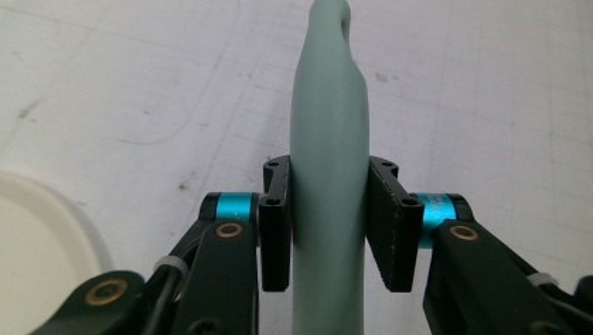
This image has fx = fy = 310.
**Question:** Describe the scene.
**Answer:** A black gripper with bright blue bands is closed around a smooth, pale green handle that tapers toward a hole near its tip. Behind it is a white surface with faint lines and scuff marks, and part of a round, off-white object shows at the left.

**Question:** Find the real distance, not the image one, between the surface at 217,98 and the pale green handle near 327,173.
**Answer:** Around 5.7 inches.

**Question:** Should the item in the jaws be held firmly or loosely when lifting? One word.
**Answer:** Firmly

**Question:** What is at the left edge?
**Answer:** It is part of a round, off-white object with a raised rim, possibly a plate.

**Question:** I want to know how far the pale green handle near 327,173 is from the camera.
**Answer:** Around 3.1 inches.

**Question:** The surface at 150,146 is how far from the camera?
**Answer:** Around 7.4 inches.

